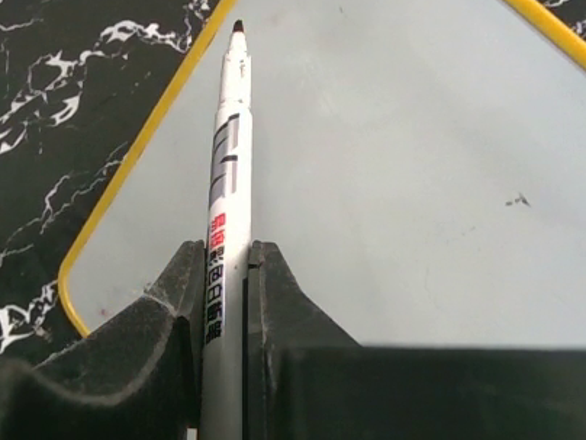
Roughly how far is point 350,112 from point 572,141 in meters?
0.077

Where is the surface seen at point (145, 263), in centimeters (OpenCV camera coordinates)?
(-7.4, 2.1, 31.2)

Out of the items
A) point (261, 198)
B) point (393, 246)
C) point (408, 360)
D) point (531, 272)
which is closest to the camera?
point (408, 360)

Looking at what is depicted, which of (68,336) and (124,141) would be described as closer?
(68,336)

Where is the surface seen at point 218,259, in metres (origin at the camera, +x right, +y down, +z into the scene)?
(-0.016, 0.008, 0.133)

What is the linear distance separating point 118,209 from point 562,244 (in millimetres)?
203

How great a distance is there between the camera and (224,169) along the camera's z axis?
15.2 centimetres

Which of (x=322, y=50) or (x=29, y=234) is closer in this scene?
(x=322, y=50)

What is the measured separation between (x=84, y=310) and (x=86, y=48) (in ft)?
0.660

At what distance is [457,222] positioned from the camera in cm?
22.9

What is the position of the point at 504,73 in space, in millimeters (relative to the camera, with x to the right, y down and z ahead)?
(69, -48, 207)

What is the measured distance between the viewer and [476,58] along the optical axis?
211mm

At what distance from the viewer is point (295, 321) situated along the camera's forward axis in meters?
0.094

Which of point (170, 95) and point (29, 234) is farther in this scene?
point (29, 234)

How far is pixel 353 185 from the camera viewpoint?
0.805 feet

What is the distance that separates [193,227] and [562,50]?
0.170 m

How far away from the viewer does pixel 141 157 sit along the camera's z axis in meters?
0.296

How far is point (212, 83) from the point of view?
0.264 meters

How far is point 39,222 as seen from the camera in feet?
1.288

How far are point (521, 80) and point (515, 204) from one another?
4.1 cm

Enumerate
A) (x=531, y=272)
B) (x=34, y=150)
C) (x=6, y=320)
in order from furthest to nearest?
(x=34, y=150) > (x=6, y=320) > (x=531, y=272)

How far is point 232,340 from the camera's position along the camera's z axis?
0.113m

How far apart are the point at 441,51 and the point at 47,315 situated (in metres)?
0.280
